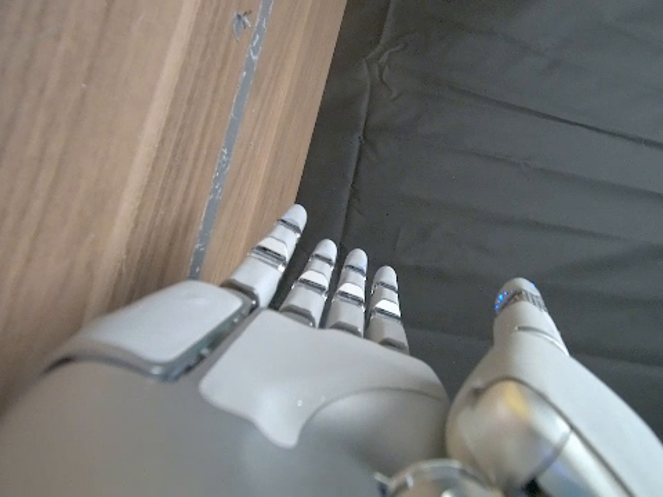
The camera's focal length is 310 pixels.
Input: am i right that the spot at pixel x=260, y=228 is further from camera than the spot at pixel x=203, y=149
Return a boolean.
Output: True
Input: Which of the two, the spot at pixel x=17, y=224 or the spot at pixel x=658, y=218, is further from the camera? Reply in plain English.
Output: Of the spot at pixel x=17, y=224 and the spot at pixel x=658, y=218, the one sitting further away is the spot at pixel x=658, y=218.
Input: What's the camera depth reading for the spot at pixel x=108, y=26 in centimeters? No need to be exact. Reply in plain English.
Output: Along the camera's viewing axis, the spot at pixel x=108, y=26 is 14 cm out.
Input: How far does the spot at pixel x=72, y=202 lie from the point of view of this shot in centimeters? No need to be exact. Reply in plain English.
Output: The estimated depth of the spot at pixel x=72, y=202 from the camera is 14 cm.
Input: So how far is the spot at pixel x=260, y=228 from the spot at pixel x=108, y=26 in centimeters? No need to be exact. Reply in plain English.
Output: The spot at pixel x=108, y=26 lies at a distance from the spot at pixel x=260, y=228 of about 25 cm.
